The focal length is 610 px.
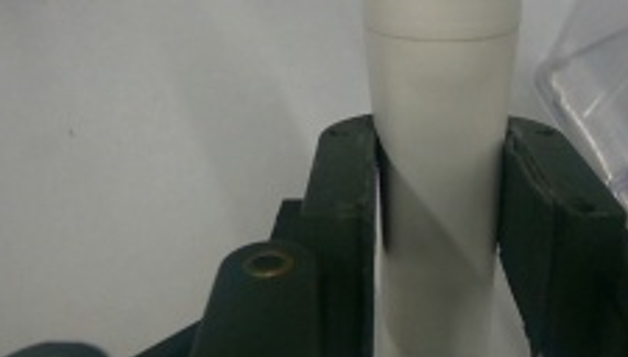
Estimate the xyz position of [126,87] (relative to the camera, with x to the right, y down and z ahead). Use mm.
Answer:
(-57, -28, 193)

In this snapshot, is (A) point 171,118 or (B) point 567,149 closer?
(B) point 567,149

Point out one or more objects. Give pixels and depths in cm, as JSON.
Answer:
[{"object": "white tube", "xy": [442, 79], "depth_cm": 8.4}]

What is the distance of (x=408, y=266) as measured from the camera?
10.4cm

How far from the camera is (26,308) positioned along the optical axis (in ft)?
0.58

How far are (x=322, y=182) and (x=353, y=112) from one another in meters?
0.10

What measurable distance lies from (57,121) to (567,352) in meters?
0.16

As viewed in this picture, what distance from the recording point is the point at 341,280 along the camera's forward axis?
0.08 m

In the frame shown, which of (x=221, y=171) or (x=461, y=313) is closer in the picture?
(x=461, y=313)

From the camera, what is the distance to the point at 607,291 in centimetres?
7.2

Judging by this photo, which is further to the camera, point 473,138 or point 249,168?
point 249,168

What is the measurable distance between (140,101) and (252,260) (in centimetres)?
13.1

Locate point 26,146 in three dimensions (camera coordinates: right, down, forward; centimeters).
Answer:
(-8.5, -1.0, 19.1)

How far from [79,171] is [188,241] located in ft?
0.13

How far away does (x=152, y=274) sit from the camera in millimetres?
175

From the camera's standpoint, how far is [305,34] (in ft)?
0.63

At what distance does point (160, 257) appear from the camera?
6.94 inches

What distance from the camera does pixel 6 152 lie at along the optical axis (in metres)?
0.19
